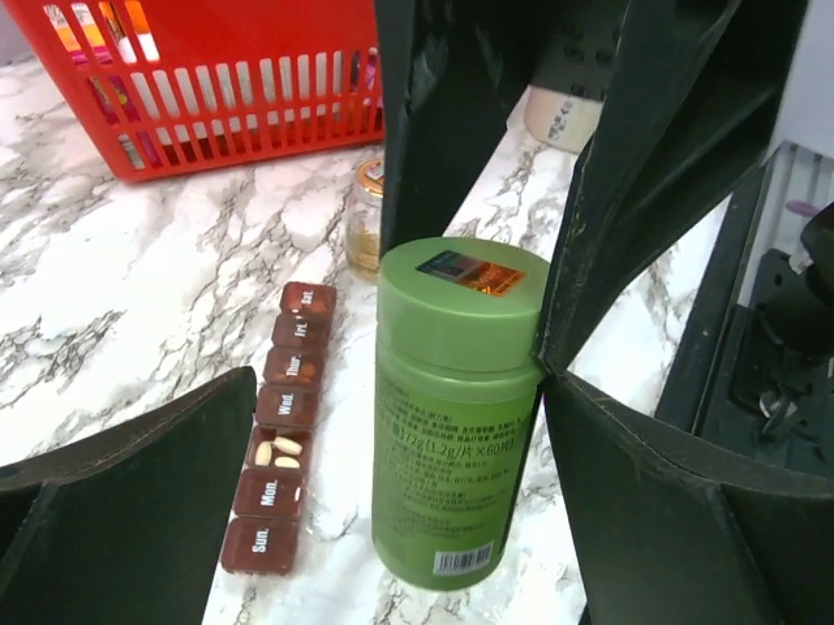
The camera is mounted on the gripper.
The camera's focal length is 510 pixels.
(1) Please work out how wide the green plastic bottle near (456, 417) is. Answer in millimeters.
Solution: Something like 46 mm.
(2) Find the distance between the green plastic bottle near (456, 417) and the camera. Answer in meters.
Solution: 0.130 m from the camera.
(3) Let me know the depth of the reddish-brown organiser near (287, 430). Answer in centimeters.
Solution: Its depth is about 32.5 cm.
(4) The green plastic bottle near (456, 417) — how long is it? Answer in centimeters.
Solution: My estimate is 11.3 cm.
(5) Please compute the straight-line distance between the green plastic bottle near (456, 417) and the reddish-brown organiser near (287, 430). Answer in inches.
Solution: roughly 8.7 in
